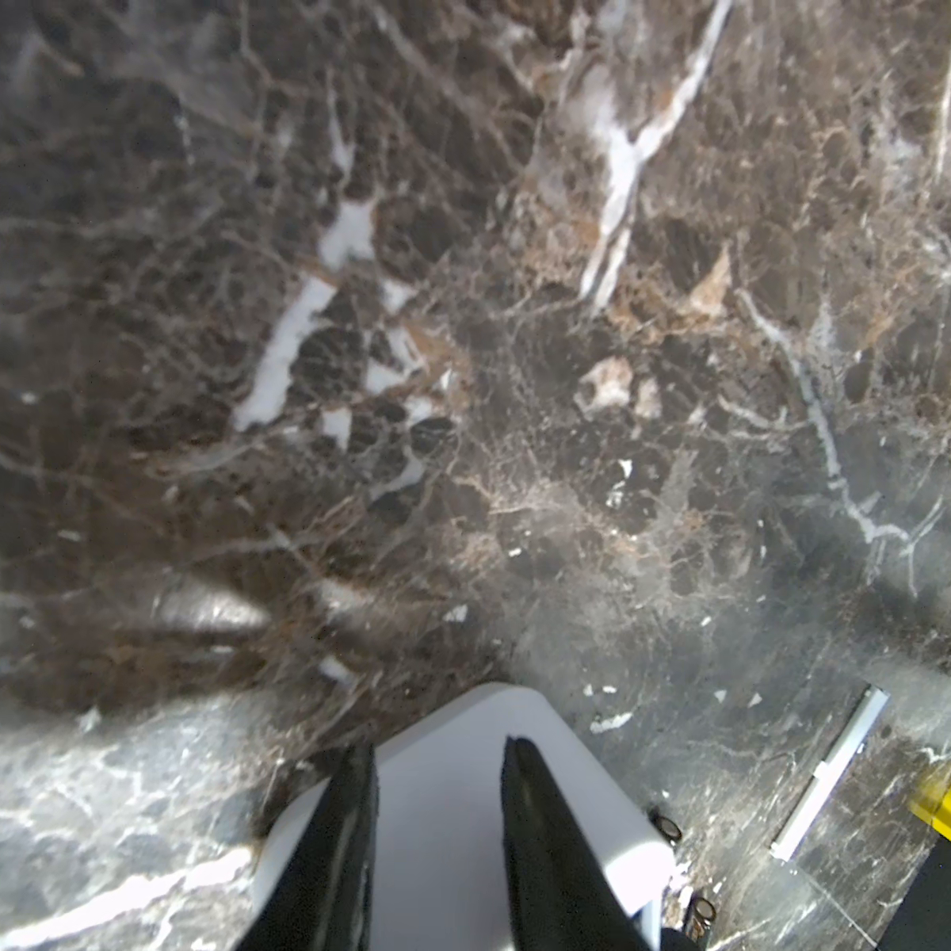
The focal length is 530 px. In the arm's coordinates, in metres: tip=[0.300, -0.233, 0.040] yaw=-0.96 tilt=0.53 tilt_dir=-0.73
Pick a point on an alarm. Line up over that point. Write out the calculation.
Alarm: pixel (441, 823)
Spot straight below the gripper: (375, 676)
Gap right in the picture ≈ 0.000 m
Gap up in the picture ≈ -0.011 m
Picture right, in the arm's axes = (cos(yaw), sin(yaw)) = (cos(-0.96), sin(-0.96)) = (0.574, -0.819)
Picture up, in the arm's axes = (-sin(yaw), cos(yaw)) = (0.819, 0.574)
Move = gap right * picture right + gap up * picture up = 0.000 * (0.574, -0.819) + (-0.011) * (0.819, 0.574) = (-0.009, -0.006) m
New position = tip + move = (0.300, -0.233) + (-0.009, -0.006) = (0.291, -0.239) m
Distance to move = sqrt((-0.009)^2 + (-0.006)^2) = 0.011 m
Lined up to begin with (within 0.02 m)? 0.011 < 0.02, so yes
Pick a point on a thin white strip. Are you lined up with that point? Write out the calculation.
Thin white strip: pixel (829, 773)
Spot straight below the gripper: (375, 676)
Gap right in the picture ≈ 0.240 m
Gap up in the picture ≈ -0.154 m
Picture right, in the arm's axes = (cos(yaw), sin(yaw)) = (cos(-0.96), sin(-0.96)) = (0.574, -0.819)
Picture up, in the arm's axes = (-sin(yaw), cos(yaw)) = (0.819, 0.574)
Move = gap right * picture right + gap up * picture up = 0.240 * (0.574, -0.819) + (-0.154) * (0.819, 0.574) = (0.012, -0.285) m
New position = tip + move = (0.300, -0.233) + (0.012, -0.285) = (0.312, -0.518) m
Distance to move = sqrt(0.012^2 + (-0.285)^2) = 0.285 m
Lined up (within 0.02 m)? 0.285 >= 0.02, so no
